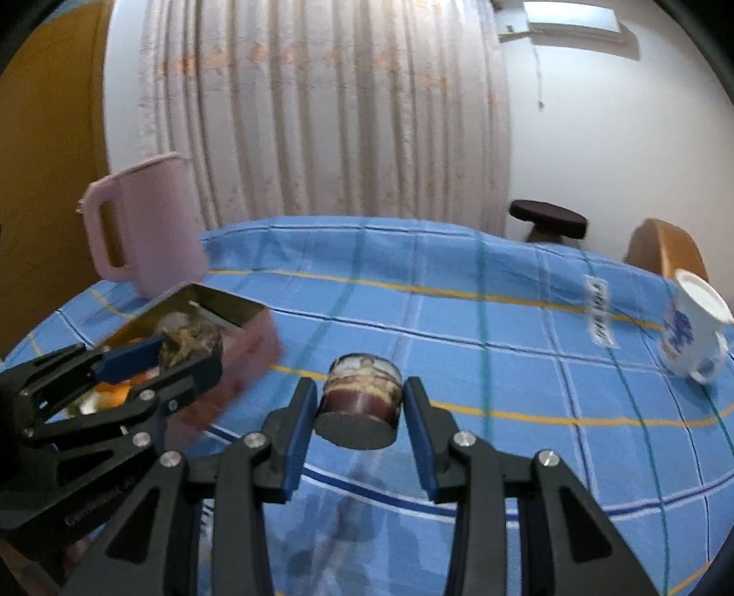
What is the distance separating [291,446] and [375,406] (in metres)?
0.04

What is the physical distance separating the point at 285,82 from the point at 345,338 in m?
1.15

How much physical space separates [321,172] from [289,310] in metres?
1.05

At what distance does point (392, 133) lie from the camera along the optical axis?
1.23 meters

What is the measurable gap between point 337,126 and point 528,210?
136.0 centimetres

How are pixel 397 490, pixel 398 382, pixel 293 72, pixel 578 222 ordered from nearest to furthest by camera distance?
1. pixel 398 382
2. pixel 397 490
3. pixel 293 72
4. pixel 578 222

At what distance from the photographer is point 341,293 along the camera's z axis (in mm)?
338

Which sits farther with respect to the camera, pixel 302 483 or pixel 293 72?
pixel 293 72

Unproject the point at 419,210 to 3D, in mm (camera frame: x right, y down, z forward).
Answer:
(305, -509, 1610)

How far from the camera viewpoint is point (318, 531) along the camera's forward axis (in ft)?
0.38

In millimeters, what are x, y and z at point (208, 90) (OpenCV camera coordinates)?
(-549, -754, 707)

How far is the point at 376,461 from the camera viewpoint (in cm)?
15.6

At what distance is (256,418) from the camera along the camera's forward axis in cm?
18.5

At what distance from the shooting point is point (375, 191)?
53.96 inches

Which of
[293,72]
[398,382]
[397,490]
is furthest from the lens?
[293,72]

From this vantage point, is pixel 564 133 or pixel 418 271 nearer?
pixel 418 271

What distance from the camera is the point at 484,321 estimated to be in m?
0.28

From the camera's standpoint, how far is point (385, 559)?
0.330 feet

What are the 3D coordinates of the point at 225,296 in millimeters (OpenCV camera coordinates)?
(-141, -3, 263)

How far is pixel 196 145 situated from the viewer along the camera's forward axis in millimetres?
765

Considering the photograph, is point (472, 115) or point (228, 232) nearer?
point (228, 232)

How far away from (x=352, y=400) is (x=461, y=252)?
0.27 m

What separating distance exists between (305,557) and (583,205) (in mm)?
2646
